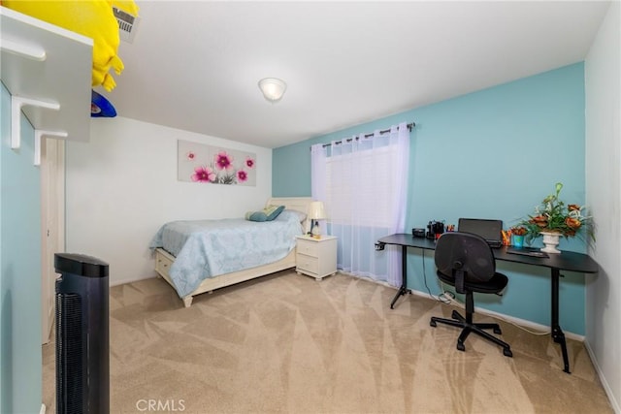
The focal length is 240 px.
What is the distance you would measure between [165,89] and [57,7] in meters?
2.15

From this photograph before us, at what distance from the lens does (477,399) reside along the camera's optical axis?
135 cm

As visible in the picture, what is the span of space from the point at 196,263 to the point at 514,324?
10.4 ft

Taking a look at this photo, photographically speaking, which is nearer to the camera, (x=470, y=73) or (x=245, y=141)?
(x=470, y=73)

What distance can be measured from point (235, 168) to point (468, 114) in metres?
3.54

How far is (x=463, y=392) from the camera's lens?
140 cm

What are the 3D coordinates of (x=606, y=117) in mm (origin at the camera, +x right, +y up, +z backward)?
(1875, 565, -1489)

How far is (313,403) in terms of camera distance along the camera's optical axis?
4.36 feet

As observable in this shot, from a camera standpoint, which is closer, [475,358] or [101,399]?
[101,399]

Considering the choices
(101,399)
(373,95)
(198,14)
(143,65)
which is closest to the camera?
(101,399)

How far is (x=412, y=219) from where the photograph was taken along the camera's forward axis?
2912 millimetres

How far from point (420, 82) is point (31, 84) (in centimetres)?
259

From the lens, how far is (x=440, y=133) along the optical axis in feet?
8.80

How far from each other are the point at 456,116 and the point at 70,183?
14.8 feet

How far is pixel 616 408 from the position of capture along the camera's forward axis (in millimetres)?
1265

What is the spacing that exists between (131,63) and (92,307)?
2.14 meters

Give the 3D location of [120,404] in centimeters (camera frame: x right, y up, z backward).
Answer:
(-106, -110, -131)

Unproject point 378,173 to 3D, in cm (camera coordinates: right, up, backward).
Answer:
(91, 45, -313)

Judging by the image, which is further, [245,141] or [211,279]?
[245,141]

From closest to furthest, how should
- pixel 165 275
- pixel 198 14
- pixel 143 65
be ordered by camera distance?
pixel 198 14 < pixel 143 65 < pixel 165 275

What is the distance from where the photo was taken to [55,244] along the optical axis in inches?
91.2

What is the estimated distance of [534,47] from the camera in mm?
1752

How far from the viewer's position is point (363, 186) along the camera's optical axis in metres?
3.29
